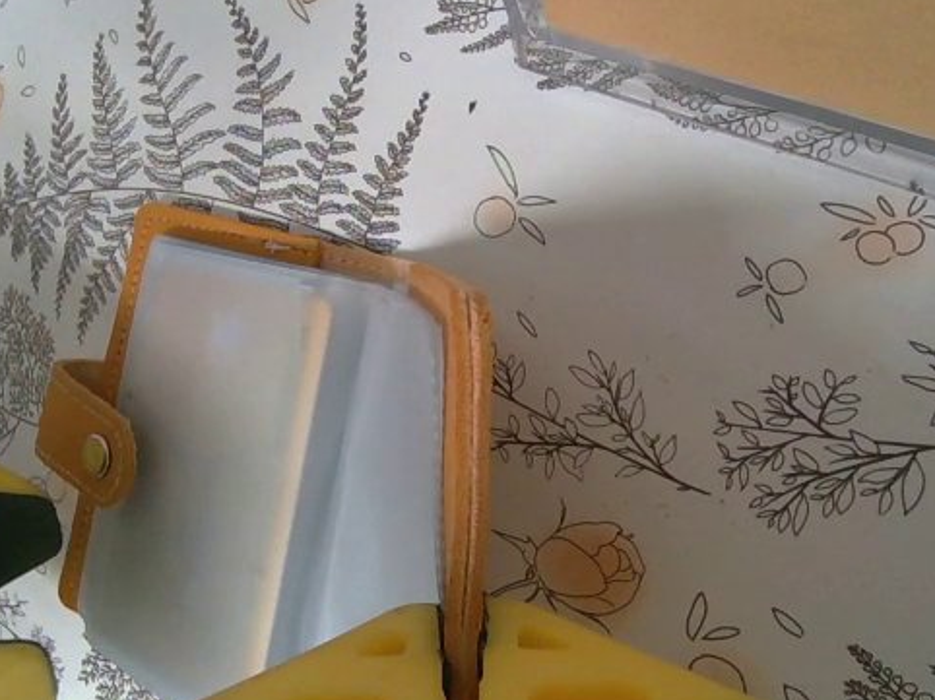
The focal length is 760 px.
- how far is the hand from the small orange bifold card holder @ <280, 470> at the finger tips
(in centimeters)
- 5.9cm
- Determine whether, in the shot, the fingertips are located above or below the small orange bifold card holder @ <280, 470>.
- below
